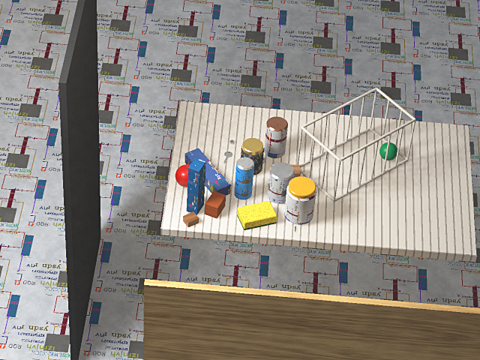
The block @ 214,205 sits 4.4 m from the camera.
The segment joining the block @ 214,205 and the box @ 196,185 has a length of 0.1 m.
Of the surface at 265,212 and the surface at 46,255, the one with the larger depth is the surface at 46,255.
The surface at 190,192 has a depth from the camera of 4.3 m.
